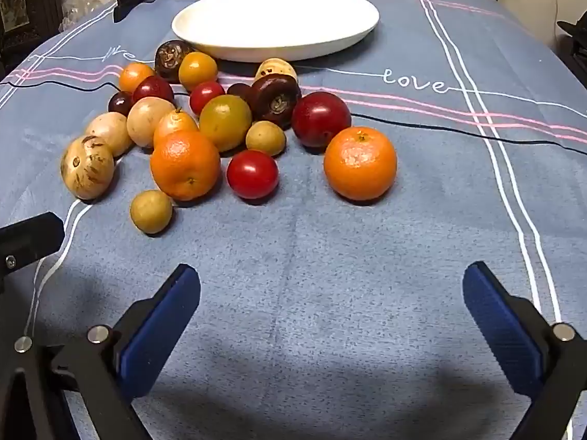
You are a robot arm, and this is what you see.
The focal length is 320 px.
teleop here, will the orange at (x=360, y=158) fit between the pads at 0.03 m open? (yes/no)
No

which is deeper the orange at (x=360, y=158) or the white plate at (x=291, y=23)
The white plate is farther.

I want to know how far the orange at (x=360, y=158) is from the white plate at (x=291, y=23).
Around 28.7 cm, point to point.

